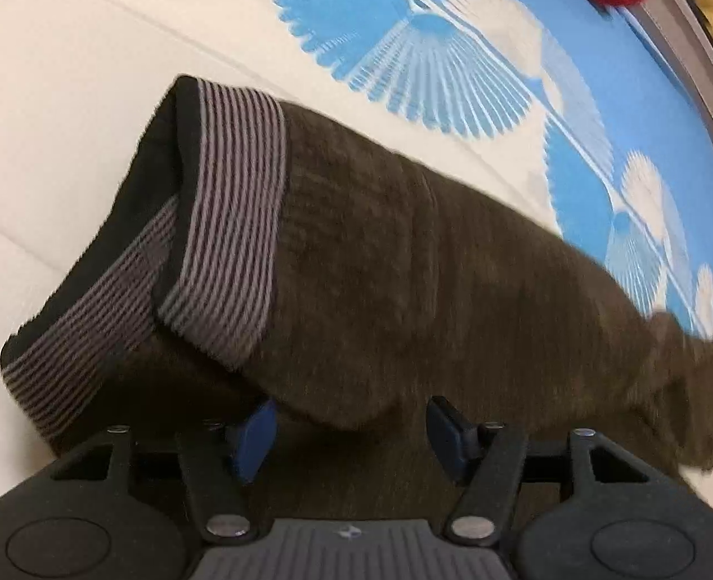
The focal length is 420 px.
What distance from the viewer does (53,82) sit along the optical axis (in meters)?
0.16

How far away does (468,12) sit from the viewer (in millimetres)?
330

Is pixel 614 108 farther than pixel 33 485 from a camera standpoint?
Yes

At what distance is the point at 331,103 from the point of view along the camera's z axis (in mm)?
240

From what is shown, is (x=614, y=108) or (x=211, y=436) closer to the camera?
(x=211, y=436)

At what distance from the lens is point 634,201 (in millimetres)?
441

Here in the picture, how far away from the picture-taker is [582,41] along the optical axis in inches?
18.07

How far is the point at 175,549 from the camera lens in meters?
0.05

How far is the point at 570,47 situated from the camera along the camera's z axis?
17.00 inches

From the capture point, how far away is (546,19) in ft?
1.35

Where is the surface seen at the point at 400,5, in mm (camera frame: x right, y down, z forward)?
(37, -236, 285)

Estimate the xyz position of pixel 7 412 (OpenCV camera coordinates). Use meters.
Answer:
(-0.163, 0.055, 0.136)

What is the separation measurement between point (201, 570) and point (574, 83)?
551 mm

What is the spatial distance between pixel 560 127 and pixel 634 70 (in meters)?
0.43

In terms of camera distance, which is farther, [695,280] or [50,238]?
[695,280]

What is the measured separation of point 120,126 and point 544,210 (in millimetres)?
326

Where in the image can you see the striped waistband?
[231, 221]

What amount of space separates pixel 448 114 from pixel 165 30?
8.14 inches

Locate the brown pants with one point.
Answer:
[421,266]
